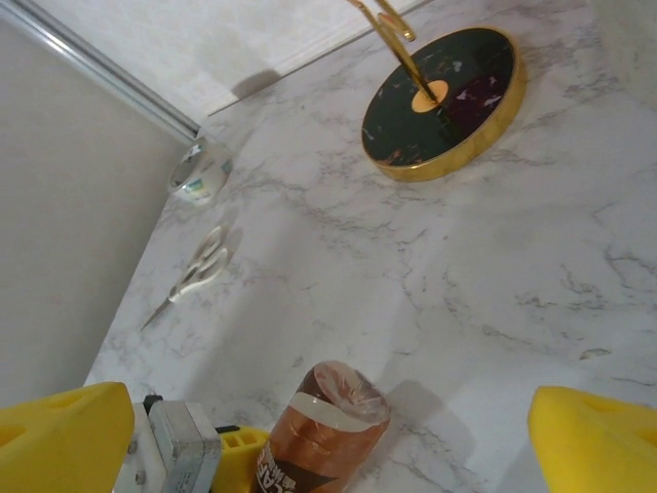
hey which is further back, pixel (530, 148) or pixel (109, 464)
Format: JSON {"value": "pixel (530, 148)"}
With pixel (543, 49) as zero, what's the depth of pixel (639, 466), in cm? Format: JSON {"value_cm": -26.6}
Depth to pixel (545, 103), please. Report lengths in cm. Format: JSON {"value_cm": 30.4}
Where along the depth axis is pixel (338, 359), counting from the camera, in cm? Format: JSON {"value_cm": 32.8}
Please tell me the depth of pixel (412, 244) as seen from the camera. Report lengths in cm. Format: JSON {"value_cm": 33.0}
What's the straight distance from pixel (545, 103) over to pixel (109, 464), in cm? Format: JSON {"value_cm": 34.2}
